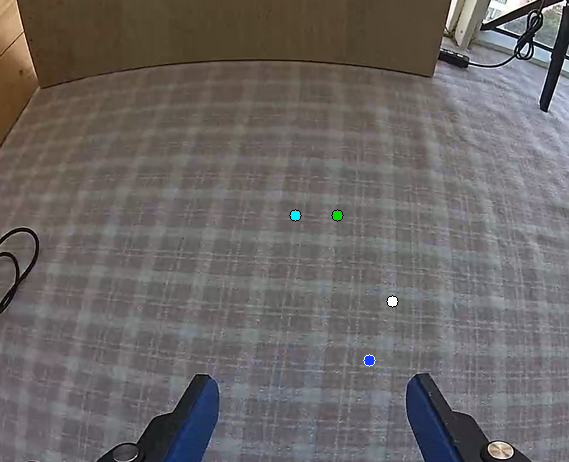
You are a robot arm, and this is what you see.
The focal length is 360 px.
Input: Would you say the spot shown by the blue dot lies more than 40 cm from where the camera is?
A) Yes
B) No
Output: B
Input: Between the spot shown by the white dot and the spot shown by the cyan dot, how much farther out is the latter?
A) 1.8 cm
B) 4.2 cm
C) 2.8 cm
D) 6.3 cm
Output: B
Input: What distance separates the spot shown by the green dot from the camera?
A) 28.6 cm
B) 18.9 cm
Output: A
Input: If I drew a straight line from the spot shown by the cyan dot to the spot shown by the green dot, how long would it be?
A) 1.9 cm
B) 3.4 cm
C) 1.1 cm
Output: B
